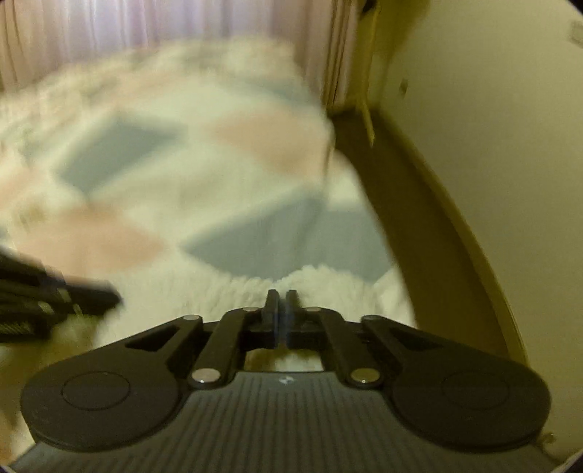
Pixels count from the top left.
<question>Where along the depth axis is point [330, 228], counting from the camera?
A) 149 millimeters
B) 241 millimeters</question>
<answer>B</answer>
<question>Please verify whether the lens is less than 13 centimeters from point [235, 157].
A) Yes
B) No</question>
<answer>B</answer>
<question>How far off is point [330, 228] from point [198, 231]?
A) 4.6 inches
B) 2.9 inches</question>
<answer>A</answer>
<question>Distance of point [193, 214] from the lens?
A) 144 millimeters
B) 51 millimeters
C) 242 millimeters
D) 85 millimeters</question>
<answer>C</answer>
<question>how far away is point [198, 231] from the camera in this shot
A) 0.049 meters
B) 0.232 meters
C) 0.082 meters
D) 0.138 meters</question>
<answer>B</answer>
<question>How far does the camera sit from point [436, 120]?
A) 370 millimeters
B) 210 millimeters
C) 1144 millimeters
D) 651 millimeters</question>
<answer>C</answer>
